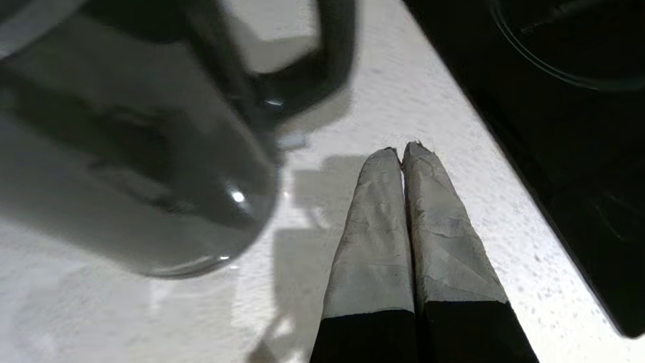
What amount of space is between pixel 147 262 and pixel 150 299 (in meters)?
0.053

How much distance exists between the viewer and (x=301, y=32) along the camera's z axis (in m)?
0.390

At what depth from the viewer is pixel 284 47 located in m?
0.386

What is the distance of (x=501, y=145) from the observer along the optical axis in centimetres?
34.9

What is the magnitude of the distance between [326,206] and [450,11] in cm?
21.6

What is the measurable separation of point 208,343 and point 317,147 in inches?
6.56

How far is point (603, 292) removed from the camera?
30.6 cm

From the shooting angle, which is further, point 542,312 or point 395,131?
point 395,131

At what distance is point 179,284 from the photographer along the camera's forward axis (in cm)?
32.5

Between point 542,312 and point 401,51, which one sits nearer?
point 542,312

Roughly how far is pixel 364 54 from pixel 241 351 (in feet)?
0.848

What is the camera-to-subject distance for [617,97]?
1.183ft

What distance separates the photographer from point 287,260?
32.9 cm

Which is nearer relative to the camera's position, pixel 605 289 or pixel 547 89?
pixel 605 289

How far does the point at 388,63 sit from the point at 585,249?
221 millimetres

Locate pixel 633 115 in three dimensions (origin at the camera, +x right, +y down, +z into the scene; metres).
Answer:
(0.270, -0.057, 0.354)

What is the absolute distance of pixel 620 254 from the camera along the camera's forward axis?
1.034 ft

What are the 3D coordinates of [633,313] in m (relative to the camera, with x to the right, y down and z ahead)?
(0.231, 0.098, 0.301)

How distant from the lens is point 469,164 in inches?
13.71

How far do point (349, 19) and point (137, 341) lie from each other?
10.10 inches

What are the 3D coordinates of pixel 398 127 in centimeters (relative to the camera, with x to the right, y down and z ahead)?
(6.4, -4.5, 36.1)
